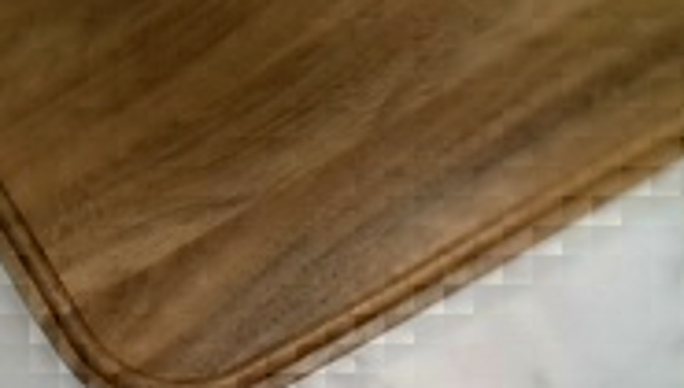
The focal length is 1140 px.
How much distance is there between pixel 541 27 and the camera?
1.387ft

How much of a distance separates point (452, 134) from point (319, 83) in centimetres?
5.2

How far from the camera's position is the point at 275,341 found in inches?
16.21

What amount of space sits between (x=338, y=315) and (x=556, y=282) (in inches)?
3.27

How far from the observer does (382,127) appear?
0.419m

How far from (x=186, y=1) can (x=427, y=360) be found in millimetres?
160

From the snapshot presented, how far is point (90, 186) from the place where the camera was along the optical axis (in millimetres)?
414

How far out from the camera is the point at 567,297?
431 millimetres

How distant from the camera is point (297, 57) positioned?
0.420 m

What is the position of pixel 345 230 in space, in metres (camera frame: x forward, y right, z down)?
(0.416, 0.001, 0.013)

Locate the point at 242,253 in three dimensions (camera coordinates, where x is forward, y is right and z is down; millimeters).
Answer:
(414, -36, 22)

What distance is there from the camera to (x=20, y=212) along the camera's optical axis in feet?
1.355

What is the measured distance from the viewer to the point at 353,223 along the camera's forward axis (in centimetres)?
41.6

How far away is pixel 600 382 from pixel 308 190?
12.9 cm

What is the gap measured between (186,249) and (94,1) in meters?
0.098

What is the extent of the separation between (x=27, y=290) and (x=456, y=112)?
0.169 m

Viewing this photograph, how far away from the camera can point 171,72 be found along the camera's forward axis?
41.8 cm

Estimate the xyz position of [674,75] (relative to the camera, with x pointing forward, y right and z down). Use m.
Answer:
(0.422, 0.118, -0.042)
